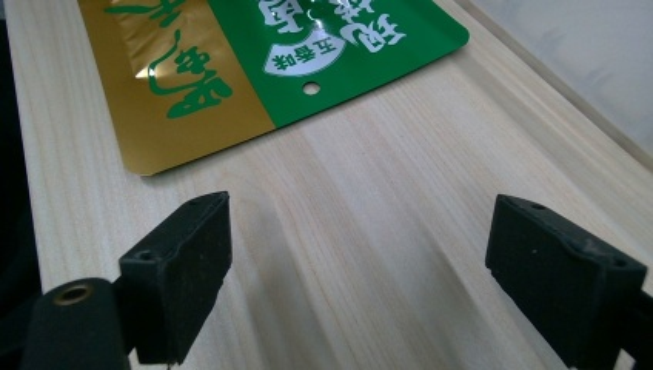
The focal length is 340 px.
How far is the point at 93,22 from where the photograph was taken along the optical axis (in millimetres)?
170

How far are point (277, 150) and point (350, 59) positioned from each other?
58mm

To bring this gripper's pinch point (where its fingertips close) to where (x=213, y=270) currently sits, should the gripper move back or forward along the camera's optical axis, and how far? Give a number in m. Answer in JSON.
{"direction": "back", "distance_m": 0.032}

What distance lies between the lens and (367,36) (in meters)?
0.163

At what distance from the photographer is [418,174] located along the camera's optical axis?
0.132m

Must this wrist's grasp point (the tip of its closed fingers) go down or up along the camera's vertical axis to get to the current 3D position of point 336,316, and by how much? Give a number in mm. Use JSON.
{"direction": "down", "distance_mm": 37}

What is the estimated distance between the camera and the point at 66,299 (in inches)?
2.25

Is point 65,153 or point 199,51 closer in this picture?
point 65,153

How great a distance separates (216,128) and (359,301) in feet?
0.293

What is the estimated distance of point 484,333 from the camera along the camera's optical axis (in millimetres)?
107

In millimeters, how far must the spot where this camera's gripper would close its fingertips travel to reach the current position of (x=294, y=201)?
26

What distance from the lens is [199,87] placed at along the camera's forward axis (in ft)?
0.492

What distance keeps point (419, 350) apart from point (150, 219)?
10.5cm

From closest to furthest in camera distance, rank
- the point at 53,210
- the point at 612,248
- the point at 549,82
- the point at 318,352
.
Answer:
the point at 612,248, the point at 318,352, the point at 53,210, the point at 549,82

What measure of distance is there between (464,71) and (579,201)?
0.241 ft

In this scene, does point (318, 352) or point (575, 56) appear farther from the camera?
point (575, 56)

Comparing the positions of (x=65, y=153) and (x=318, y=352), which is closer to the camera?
(x=318, y=352)

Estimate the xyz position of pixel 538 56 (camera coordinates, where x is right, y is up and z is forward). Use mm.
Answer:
(96, 58, 151)

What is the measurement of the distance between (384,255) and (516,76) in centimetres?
10.8

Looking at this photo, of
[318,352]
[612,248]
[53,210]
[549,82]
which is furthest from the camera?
[549,82]

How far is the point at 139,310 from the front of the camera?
0.063 m

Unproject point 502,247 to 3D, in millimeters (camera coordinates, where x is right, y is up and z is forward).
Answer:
(44, -16, 83)

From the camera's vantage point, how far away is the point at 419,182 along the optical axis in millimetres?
131

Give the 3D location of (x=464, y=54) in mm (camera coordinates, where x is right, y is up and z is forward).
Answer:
(67, 63, 161)

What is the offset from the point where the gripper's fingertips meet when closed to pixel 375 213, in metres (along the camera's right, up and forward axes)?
(0.009, -0.004, 0.013)

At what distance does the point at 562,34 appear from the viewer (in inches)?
5.32

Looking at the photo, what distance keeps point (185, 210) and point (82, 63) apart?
0.133 m
